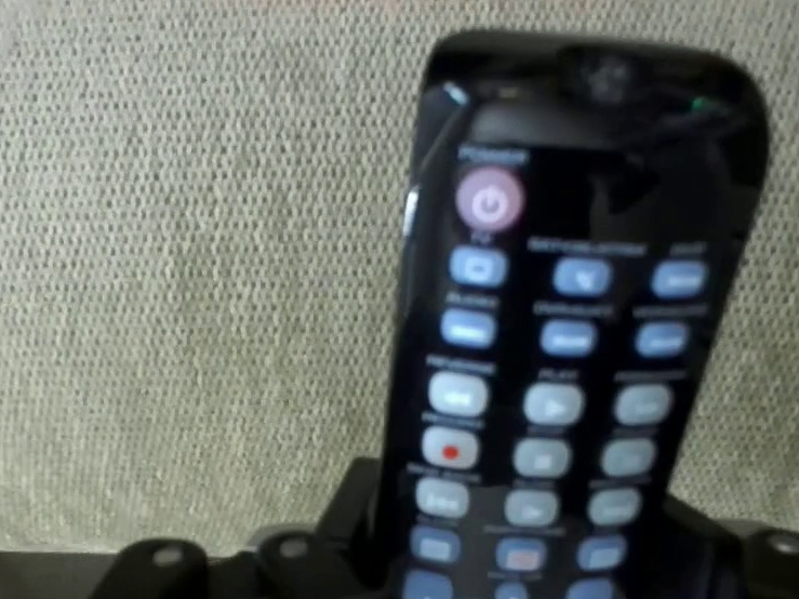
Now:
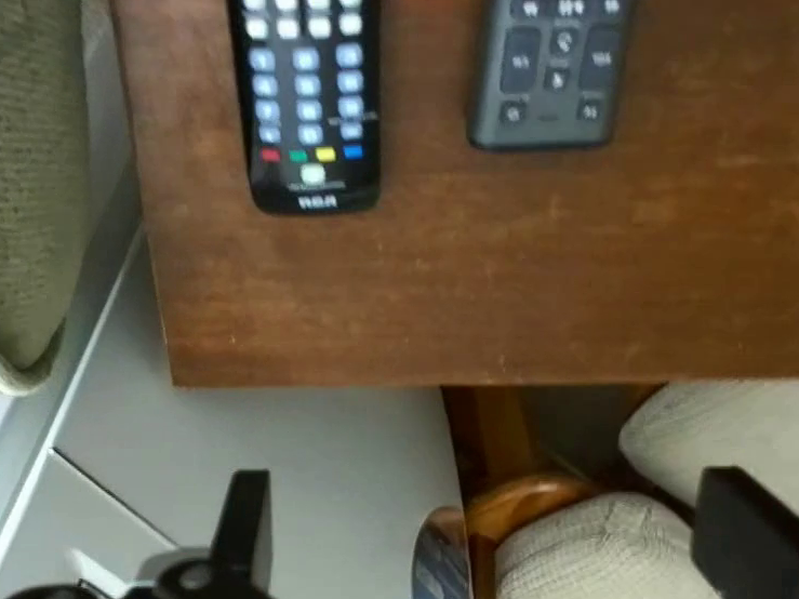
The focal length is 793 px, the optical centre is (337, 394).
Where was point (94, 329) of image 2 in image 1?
hidden
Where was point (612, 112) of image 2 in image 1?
out of view
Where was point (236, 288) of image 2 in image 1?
out of view
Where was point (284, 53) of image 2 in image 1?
out of view
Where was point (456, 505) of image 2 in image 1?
out of view
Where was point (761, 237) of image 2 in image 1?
out of view
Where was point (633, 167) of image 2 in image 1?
out of view
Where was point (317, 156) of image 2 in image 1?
out of view
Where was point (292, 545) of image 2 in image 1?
out of view
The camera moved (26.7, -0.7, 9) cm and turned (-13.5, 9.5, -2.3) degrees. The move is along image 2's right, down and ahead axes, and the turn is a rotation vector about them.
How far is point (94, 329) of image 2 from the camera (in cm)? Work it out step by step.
In image 1: hidden, so can't triangulate
Estimated depth ≈ 37.1 cm
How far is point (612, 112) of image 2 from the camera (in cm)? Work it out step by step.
In image 1: out of view, so can't triangulate
Estimated depth ≈ 27.5 cm
